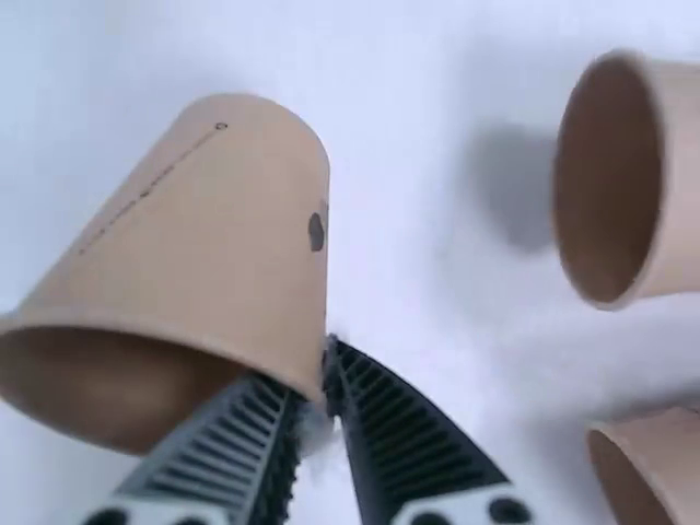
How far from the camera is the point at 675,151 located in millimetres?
108

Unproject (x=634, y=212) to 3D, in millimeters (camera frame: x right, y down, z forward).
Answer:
(93, -14, 157)

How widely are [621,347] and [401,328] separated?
7.8 cm

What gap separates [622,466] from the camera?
0.578ft

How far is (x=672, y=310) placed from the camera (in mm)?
175

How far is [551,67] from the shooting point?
0.170 m

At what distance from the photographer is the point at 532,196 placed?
0.176m

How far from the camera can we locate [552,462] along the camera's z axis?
0.183 metres

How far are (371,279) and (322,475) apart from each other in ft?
0.267

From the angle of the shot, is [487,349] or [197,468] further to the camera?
[487,349]

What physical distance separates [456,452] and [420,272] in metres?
0.097

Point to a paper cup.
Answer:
(208, 241)

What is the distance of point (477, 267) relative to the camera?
7.09 inches

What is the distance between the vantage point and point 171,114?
18.5 centimetres

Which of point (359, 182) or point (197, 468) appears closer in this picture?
point (197, 468)

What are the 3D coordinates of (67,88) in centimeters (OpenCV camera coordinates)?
(-10.2, -6.4, 18.8)

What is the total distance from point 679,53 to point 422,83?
8.5 centimetres
